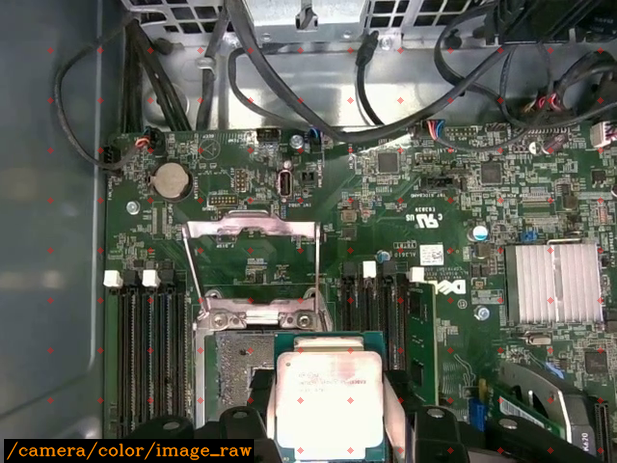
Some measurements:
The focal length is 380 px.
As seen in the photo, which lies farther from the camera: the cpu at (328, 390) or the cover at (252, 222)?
the cover
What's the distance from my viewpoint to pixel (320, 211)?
21.7 cm
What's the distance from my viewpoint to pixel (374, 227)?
21.5 cm
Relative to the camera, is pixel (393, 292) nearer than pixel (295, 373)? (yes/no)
no
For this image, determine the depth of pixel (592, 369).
20.6 cm
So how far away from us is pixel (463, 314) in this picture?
21.1 cm
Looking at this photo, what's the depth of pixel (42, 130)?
17.3 cm
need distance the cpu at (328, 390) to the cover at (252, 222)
9.1 cm
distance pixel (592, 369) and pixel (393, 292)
11.7 cm
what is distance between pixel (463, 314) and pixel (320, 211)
9.8 cm
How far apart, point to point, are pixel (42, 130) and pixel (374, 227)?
17.0 cm
